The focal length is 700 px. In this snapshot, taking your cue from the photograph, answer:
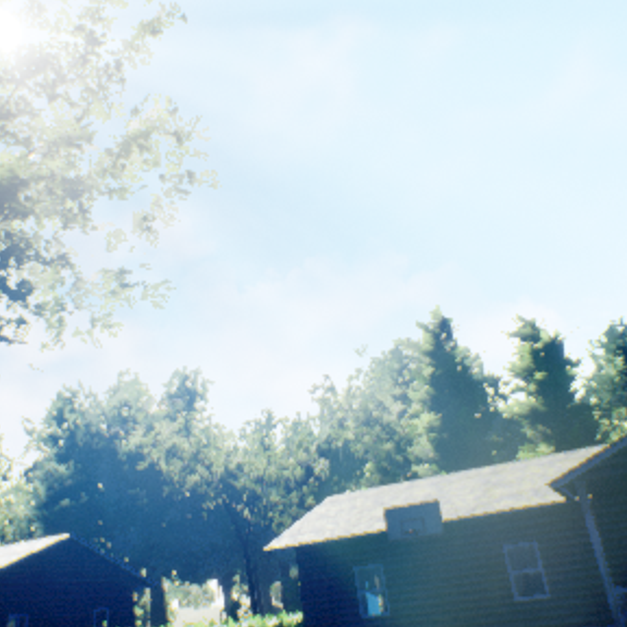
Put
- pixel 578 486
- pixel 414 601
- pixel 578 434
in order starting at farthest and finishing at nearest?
pixel 578 434 > pixel 414 601 > pixel 578 486

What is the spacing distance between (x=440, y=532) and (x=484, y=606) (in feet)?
8.84

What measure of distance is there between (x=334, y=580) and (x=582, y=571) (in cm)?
790

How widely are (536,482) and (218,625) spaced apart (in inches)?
634

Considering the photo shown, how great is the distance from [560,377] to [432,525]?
137 ft

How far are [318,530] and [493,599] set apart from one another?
610 cm

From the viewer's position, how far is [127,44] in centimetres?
2069

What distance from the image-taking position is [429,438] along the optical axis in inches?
2191

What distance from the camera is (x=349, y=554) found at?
24.2m

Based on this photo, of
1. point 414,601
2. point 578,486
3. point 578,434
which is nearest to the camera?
point 578,486

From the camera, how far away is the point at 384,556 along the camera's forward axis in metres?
23.7

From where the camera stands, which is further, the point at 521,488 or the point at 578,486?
the point at 521,488

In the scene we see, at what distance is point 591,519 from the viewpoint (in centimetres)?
1696

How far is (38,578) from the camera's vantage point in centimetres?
2946

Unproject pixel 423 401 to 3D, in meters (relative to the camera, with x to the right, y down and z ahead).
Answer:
(9.06, 7.38, 59.59)

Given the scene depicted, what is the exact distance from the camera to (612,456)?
1717cm

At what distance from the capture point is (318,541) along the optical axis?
23404 millimetres

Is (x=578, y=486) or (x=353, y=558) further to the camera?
(x=353, y=558)

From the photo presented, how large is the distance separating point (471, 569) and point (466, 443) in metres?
34.6

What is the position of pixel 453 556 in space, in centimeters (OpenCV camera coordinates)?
(439, 772, 2276)

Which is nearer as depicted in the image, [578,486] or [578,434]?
[578,486]

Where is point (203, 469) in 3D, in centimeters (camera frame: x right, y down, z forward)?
(-1118, 1547, 6945)

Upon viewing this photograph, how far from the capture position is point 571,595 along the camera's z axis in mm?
21100
